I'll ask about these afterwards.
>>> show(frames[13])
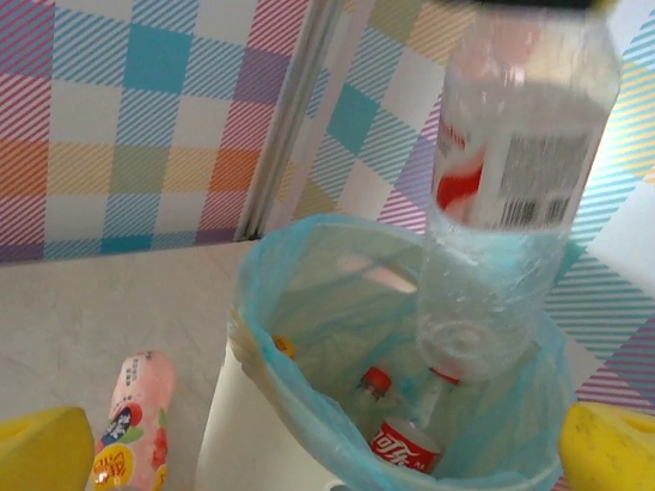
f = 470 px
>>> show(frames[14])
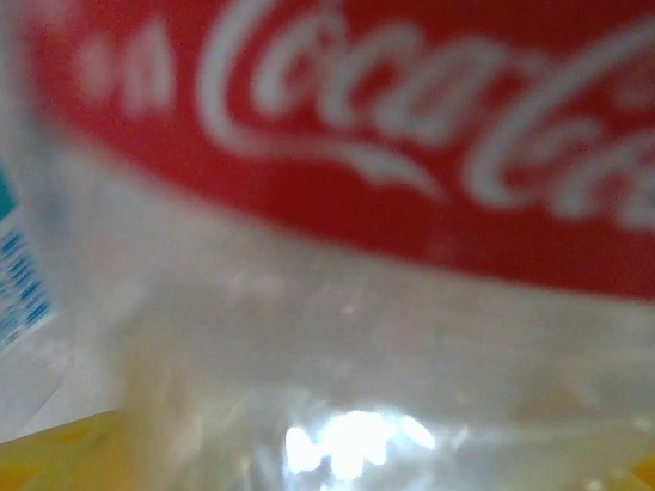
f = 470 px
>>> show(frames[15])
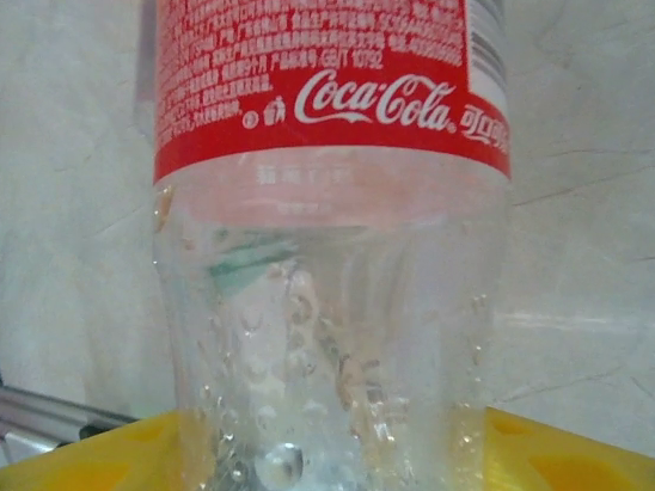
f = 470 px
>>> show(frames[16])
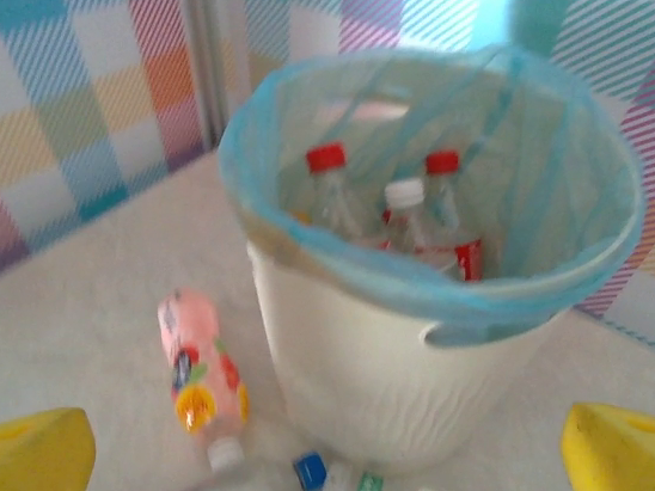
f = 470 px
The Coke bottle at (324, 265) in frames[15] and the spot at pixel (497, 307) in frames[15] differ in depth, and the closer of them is the Coke bottle at (324, 265) in frames[15].
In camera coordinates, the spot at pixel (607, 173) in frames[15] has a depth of 17.7 cm.
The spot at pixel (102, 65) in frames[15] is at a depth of 29.7 cm.
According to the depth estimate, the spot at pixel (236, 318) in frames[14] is 10.5 cm from the camera.
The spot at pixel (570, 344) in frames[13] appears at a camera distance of 52.8 cm.
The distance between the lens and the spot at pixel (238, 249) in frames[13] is 86.8 cm.
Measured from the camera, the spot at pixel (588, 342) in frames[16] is 56.4 cm away.
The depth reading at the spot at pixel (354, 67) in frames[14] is 7.7 cm.
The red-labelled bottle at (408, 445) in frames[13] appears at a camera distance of 43.1 cm.
